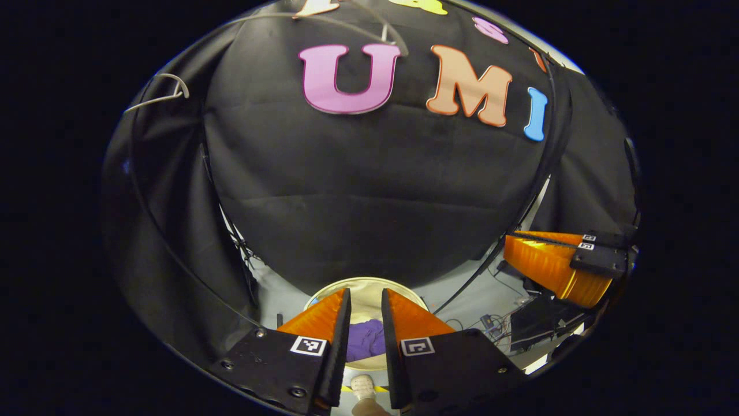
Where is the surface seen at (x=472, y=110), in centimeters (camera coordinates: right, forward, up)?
(32.5, 43.5, 36.0)

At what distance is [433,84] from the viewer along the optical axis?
1.280ft

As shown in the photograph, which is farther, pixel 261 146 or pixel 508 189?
pixel 508 189

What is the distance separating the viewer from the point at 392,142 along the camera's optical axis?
0.509 m

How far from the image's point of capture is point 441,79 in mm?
371

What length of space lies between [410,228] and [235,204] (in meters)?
0.668

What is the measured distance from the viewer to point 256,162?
48.9cm

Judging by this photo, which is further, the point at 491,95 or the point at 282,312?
the point at 282,312

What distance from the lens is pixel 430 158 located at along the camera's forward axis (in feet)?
1.785

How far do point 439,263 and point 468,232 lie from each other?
261 mm

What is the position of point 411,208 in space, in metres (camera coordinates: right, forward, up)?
(0.152, 0.650, 0.011)

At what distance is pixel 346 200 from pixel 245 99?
20.59 inches

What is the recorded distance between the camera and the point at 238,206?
0.528 m

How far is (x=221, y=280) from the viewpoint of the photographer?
45.5 centimetres

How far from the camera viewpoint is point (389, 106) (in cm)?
44.4

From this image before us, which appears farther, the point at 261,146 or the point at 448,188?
the point at 448,188

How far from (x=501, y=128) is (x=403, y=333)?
72.6 cm
